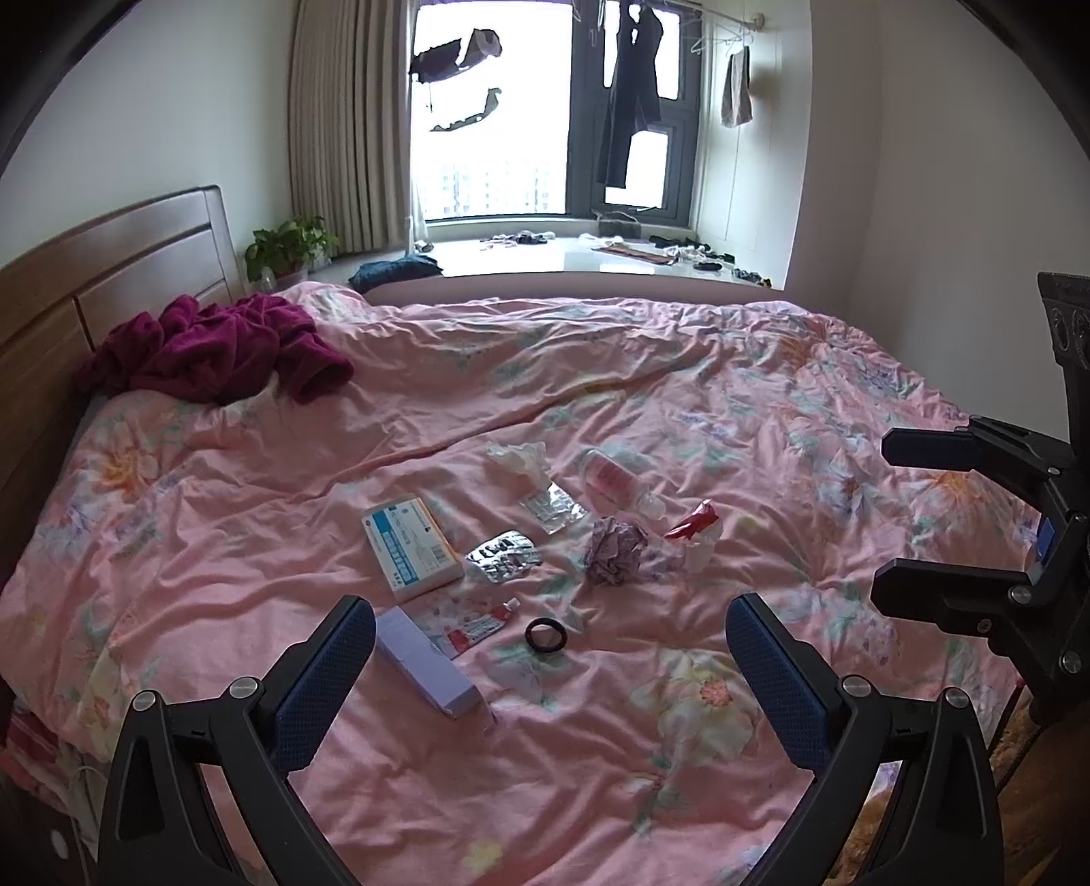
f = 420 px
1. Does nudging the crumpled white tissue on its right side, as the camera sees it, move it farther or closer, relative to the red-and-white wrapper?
farther
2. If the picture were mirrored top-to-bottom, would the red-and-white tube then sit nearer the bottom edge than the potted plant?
no
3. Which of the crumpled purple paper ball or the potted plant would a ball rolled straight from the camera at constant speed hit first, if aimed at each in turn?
the crumpled purple paper ball
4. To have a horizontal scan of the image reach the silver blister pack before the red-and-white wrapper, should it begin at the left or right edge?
left
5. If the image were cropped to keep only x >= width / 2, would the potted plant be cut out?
yes
